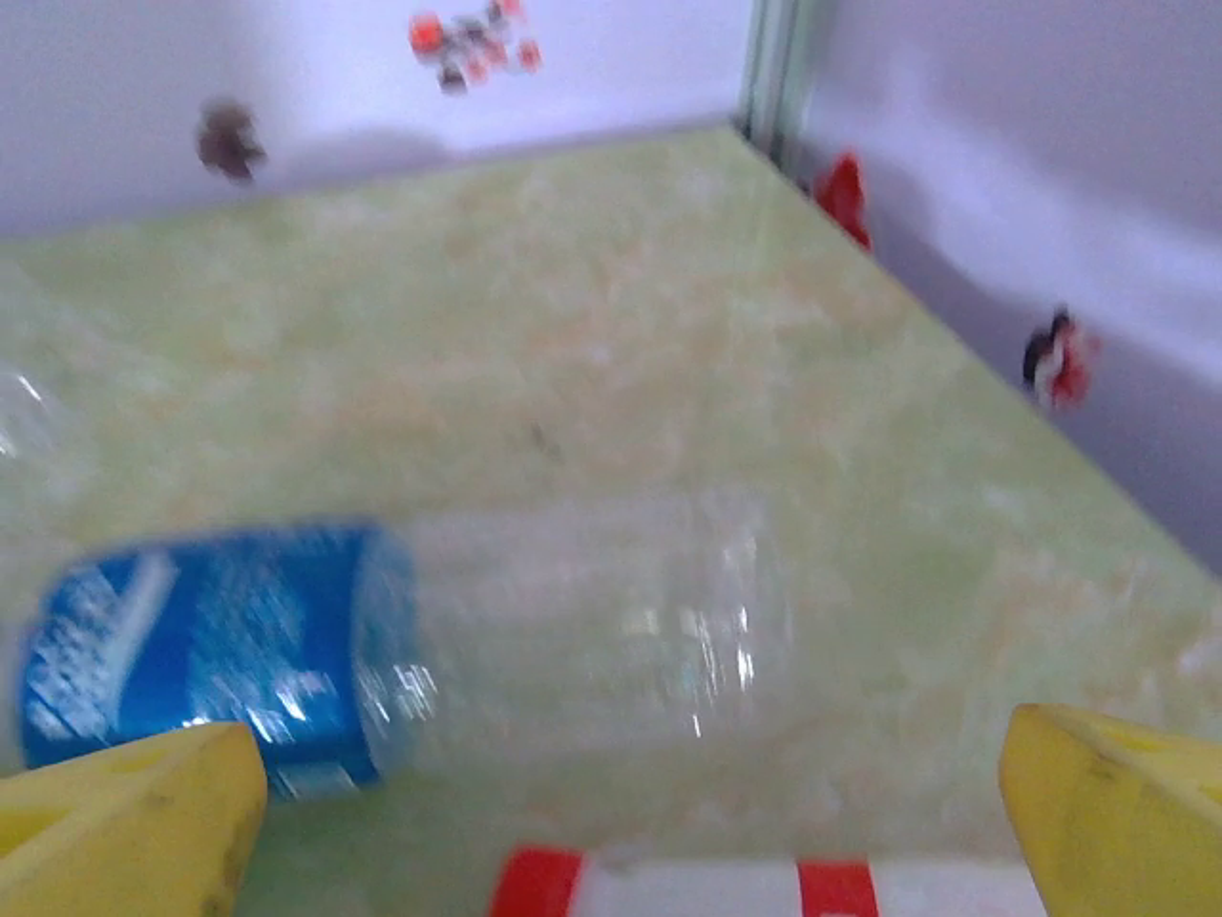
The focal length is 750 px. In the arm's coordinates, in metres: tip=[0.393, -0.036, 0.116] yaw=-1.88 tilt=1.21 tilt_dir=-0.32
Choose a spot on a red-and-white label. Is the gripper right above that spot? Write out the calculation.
Red-and-white label: pixel (669, 889)
Where the gripper would land: below the image
Error right in the image ≈ 0.011 m
Error up in the image ≈ 0.010 m
Image right, in the arm's axes = (cos(yaw), sin(yaw)) = (cos(-1.88), sin(-1.88)) = (-0.304, -0.953)
Image up, in the arm's axes = (-sin(yaw), cos(yaw)) = (0.953, -0.304)
Move = error right × image right + error up × image up = 0.011 × (-0.304, -0.953) + 0.010 × (0.953, -0.304) = (0.006, -0.014) m
Goal = tip + move = (0.393, -0.036) + (0.006, -0.014) = (0.399, -0.050) m
Distance to move = √(0.006² + (-0.014)²) = 0.015 m
Lined up (within 0.02 m)? 0.015 < 0.02, so yes
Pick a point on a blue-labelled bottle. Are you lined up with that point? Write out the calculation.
Blue-labelled bottle: pixel (384, 640)
Where the gripper would land: below the image
Error right in the image ≈ -0.053 m
Error up in the image ≈ 0.048 m
Image right, in the arm's axes = (cos(yaw), sin(yaw)) = (cos(-1.88), sin(-1.88)) = (-0.304, -0.953)
Image up, in the arm's axes = (-sin(yaw), cos(yaw)) = (0.953, -0.304)
Move = error right × image right + error up × image up = -0.053 × (-0.304, -0.953) + 0.048 × (0.953, -0.304) = (0.062, 0.036) m
Goal = tip + move = (0.393, -0.036) + (0.062, 0.036) = (0.455, 0.000) m
Distance to move = √(0.062² + 0.036²) = 0.072 m
Lined up (within 0.02 m)? 0.072 ≥ 0.02, so no
